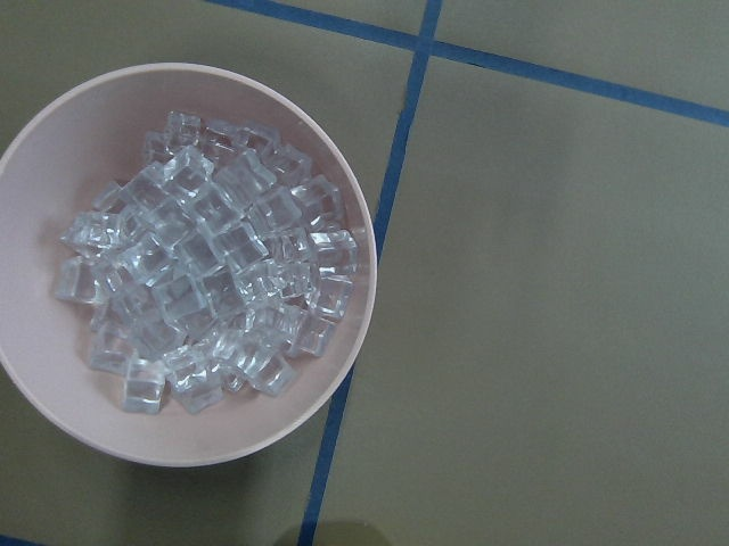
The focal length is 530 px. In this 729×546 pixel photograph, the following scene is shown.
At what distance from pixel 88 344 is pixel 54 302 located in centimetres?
3.1

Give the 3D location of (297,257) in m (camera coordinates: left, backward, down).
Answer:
(0.039, -0.304, -0.008)

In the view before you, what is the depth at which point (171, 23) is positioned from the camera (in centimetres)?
35.0

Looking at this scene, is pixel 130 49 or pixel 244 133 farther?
pixel 130 49

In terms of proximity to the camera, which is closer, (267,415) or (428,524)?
(267,415)

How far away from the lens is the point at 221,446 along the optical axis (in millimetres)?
277

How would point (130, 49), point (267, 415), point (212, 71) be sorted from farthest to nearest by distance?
point (130, 49), point (267, 415), point (212, 71)

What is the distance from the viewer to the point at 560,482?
0.365 m

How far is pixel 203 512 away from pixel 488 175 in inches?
11.96

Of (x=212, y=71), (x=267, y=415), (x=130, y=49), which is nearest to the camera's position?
(x=212, y=71)

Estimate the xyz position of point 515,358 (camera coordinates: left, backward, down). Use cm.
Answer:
(-10.2, -36.0, 6.0)

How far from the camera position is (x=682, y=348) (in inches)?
14.17

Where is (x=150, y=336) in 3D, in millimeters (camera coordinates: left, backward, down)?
(126, -308, 38)

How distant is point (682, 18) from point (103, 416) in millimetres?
436

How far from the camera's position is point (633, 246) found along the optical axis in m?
0.356

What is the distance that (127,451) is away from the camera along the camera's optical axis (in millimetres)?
265

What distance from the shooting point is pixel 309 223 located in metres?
0.302

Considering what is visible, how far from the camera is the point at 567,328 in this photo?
35.9 centimetres

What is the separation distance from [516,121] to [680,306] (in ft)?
0.554

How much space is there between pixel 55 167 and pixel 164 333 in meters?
0.108

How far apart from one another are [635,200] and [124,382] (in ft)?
1.128

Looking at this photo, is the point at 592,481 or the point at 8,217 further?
the point at 592,481

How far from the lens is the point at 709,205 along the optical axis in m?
0.355
